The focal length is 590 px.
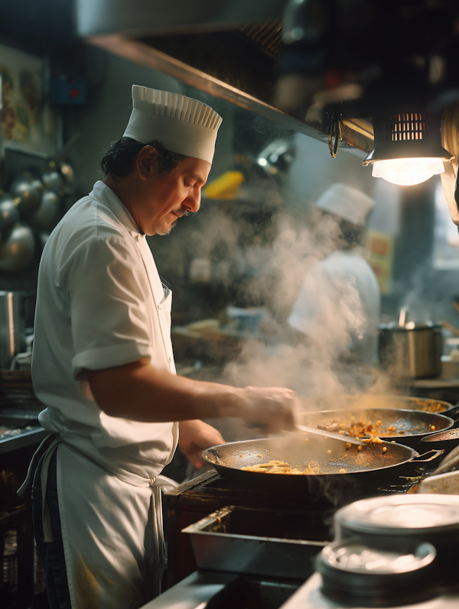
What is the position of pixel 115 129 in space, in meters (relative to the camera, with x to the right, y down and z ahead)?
(-1.19, -1.82, 6.14)

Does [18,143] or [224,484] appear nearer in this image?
[224,484]

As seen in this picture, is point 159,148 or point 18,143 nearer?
point 159,148

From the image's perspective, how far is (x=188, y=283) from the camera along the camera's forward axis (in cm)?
670

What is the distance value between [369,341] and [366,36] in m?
3.65

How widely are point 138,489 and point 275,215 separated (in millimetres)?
5788

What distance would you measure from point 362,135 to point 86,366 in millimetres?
1707

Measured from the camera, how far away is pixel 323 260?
4.74m

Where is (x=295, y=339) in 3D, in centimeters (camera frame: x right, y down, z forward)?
(51, 27, 458)

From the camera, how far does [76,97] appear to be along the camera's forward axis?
5770 mm

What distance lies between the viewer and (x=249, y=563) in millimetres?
1413

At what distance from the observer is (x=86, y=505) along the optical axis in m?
1.82

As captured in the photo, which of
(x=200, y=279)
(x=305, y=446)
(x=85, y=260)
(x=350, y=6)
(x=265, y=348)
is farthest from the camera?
(x=200, y=279)

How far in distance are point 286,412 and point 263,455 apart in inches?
20.0

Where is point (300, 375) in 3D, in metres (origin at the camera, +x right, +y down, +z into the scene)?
(0.44, 0.45, 3.72)

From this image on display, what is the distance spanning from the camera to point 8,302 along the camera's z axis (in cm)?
391

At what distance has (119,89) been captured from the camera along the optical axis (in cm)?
616

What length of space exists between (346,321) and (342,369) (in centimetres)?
65

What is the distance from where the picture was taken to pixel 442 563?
3.61 ft

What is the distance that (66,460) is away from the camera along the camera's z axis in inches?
74.0

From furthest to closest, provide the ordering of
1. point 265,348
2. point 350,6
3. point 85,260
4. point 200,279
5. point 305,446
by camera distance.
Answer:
point 200,279, point 265,348, point 305,446, point 85,260, point 350,6

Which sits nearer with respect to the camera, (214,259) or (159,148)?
(159,148)

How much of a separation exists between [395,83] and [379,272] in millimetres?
7701
